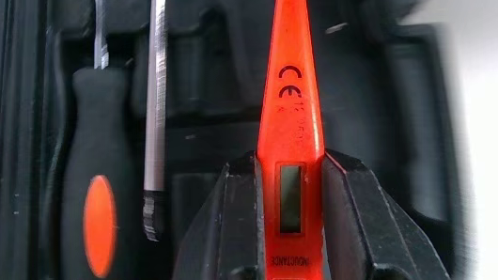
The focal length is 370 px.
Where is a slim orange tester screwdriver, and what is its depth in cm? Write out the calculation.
Position in the image: (289, 144)
Edge pixels: (258, 138), (323, 138)
Apparent size = 323 − 258 = 65 px
Real size ≈ 1.6 cm
Depth = focal length × real size ÷ apparent size = 370 × 1.6 ÷ 65 = 9.1 cm
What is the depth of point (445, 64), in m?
0.125
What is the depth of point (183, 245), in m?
0.068
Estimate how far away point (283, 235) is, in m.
0.089
